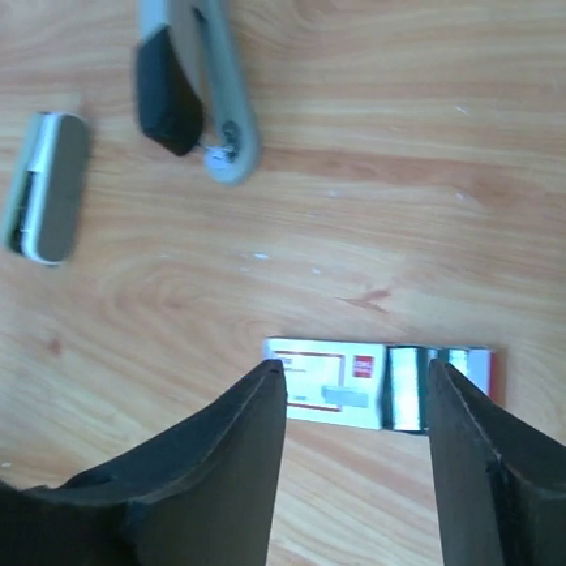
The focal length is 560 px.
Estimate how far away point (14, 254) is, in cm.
44.2
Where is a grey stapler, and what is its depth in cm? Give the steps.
Pixel: (48, 179)
Opposite edges: (32, 259), (59, 113)
Size in the image = √((59 − 32)² + (259 − 113)²) = 148 px
Real size ≈ 10.1 cm
Depth = focal length × real size ÷ size in the image = 560 × 10.1 ÷ 148 = 38.2 cm
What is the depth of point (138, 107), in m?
0.279
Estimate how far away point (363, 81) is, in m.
0.282
